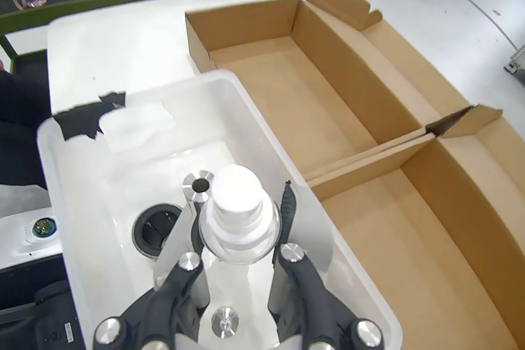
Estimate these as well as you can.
Before I do anything, I need to know how wide the small metal disc is. Give it in m. 0.028
How long would a straight line from the small metal disc at (x=225, y=320) to the metal collet at (x=197, y=184) be? Give it in m. 0.146
Please tell me the depth of the metal collet as seen from the camera. Give it in m. 0.237
